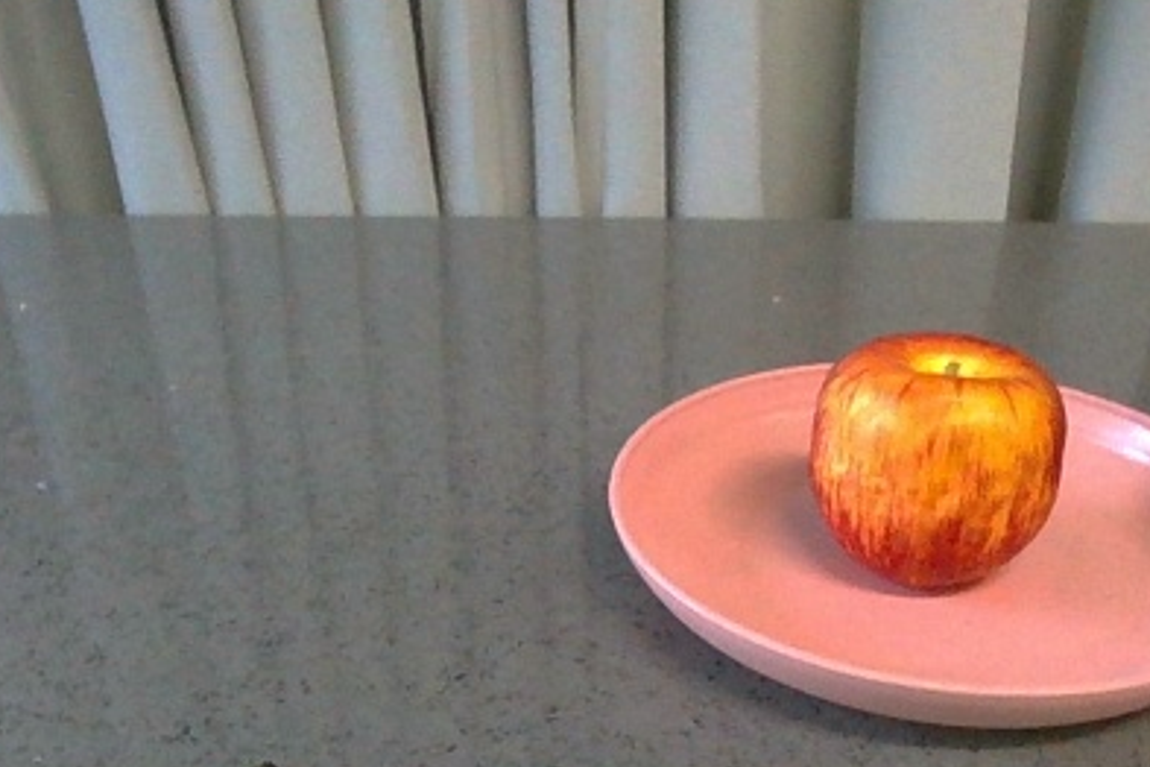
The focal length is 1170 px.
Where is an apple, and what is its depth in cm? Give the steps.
Pixel: (937, 428)
Edge pixels: (919, 590), (951, 334)
Span in pixels = √((951 - 919)² + (590 - 334)²) = 258 px
Actual span ≈ 7.3 cm
Distance from the camera = focal length × actual span / span in pixels = 1170 × 7.3 / 258 = 33.1 cm
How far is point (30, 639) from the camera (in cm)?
32.4
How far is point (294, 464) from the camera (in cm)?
42.3
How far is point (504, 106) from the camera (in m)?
0.678
